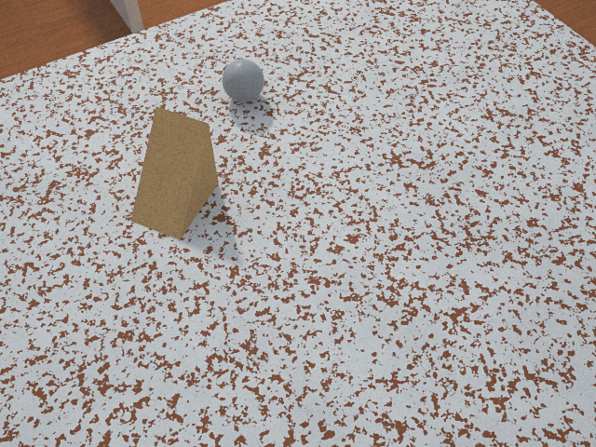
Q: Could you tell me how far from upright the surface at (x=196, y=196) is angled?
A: Approximately 0 deg.
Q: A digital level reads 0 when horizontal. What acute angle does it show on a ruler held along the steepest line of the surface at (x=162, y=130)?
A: Approximately 48 deg.
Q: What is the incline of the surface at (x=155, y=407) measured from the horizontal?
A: Approximately 0 deg.
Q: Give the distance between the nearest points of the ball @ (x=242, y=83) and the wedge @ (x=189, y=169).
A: Approximately 4 in.
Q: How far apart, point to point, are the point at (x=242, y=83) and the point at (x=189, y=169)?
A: Approximately 5 in.
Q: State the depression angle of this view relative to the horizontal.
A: Approximately 54 deg.
